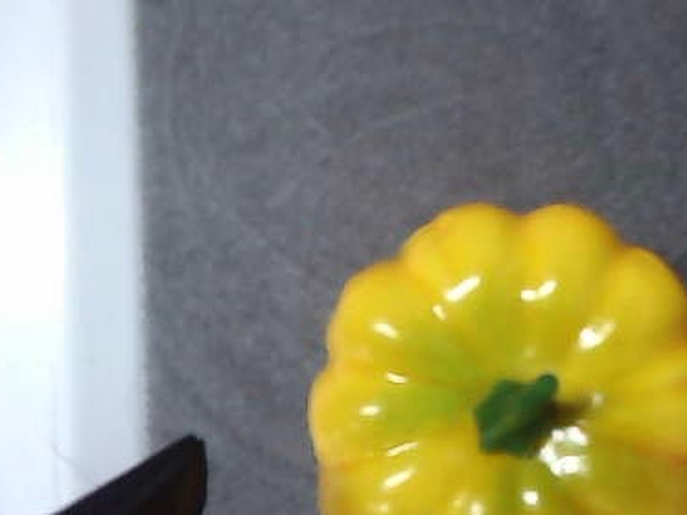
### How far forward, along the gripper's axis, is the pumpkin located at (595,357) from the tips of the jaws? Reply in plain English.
0.024 meters or so.

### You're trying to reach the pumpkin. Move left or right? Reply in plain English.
Should be right.

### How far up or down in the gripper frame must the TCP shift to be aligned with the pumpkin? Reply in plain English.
Nudge it 0.005 meters up.

